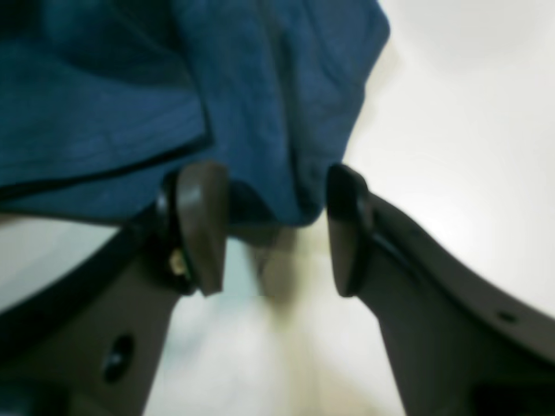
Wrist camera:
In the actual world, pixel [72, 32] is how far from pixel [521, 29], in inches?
6.9 in

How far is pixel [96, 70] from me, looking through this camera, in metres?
0.121 m

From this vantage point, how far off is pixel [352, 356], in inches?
5.4 in

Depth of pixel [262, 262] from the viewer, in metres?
0.134 m

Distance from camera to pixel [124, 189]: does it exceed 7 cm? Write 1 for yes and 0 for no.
1

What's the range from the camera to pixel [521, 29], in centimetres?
12.9 cm

